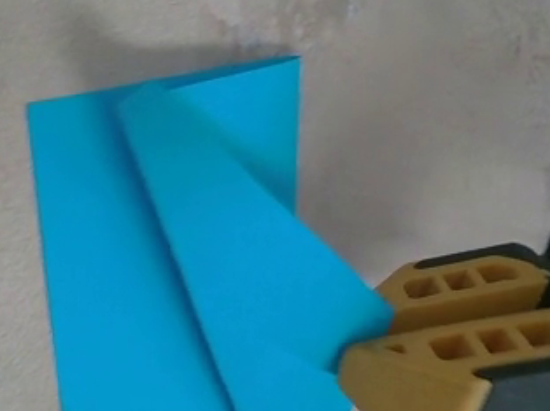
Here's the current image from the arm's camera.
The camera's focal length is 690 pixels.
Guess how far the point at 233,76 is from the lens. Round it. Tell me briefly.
Roughly 18 centimetres.

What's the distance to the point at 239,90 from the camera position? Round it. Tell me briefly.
18 centimetres, roughly.

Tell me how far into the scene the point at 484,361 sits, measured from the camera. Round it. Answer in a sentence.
It's about 18 centimetres away.

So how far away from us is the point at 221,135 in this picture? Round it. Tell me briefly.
Estimated at 18 centimetres.

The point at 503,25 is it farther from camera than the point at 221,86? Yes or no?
yes

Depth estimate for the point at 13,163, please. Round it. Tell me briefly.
Estimated at 14 centimetres.

